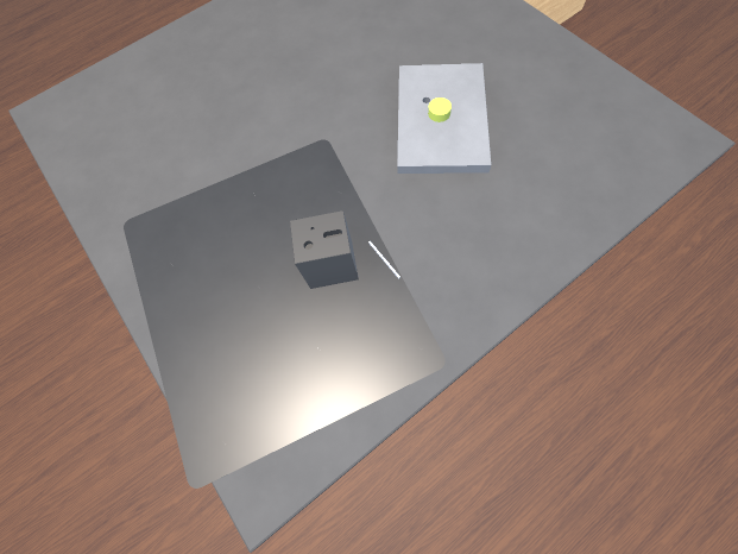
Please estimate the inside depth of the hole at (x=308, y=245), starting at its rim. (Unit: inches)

0.3

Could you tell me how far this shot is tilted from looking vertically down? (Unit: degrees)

23

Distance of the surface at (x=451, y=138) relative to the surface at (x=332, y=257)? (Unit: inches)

10.1

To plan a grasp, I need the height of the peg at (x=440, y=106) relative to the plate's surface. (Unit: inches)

0.5

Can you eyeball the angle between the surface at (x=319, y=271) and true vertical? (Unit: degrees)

0

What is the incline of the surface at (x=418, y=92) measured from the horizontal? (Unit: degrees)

1

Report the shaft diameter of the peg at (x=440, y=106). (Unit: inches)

1.3

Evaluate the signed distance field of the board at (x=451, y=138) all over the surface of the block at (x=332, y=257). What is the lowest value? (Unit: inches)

4.7

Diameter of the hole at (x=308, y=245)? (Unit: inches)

0.4

